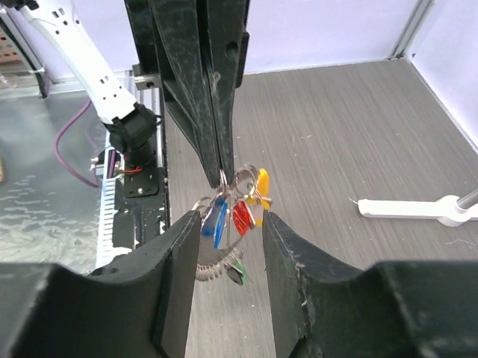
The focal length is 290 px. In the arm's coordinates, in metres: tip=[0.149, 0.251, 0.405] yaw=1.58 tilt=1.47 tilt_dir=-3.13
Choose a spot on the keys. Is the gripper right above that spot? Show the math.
Keys: pixel (239, 216)
Where the gripper would land: (226, 327)
Gap right in the picture ≈ 0.007 m
Gap up in the picture ≈ 0.031 m
Picture right, in the arm's axes = (cos(yaw), sin(yaw)) = (cos(1.58), sin(1.58)) = (-0.009, 1.000)
Picture up, in the arm's axes = (-sin(yaw), cos(yaw)) = (-1.000, -0.009)
Move = gap right × picture right + gap up × picture up = 0.007 × (-0.009, 1.000) + 0.031 × (-1.000, -0.009) = (-0.031, 0.007) m
New position = tip + move = (0.149, 0.251) + (-0.031, 0.007) = (0.118, 0.258) m
Distance to move = √((-0.031)² + 0.007²) = 0.032 m
Lined up (within 0.02 m)? 0.032 ≥ 0.02, so no
